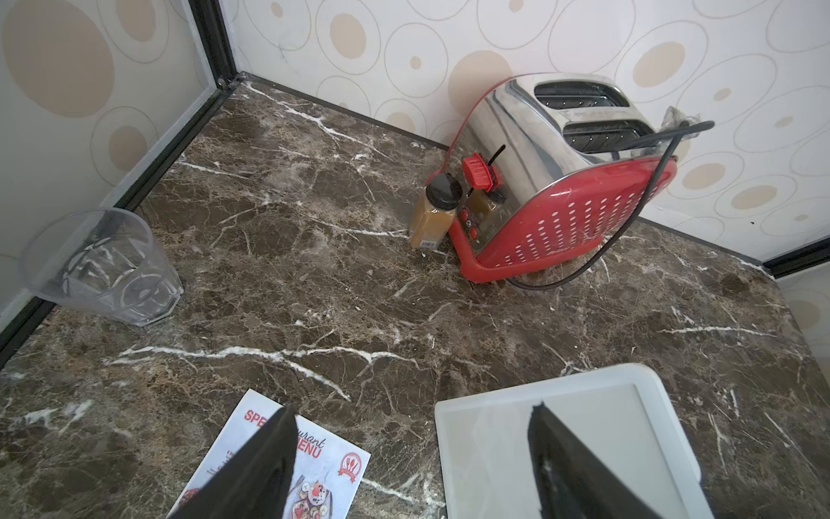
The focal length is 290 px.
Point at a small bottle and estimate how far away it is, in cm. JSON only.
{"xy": [439, 199], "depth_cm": 33.7}
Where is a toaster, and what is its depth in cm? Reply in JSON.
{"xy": [549, 174], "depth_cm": 28.9}
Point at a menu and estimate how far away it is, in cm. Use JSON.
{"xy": [330, 463], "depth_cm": 28.4}
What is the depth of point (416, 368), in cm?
34.7
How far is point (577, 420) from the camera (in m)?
0.197
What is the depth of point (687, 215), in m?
0.606
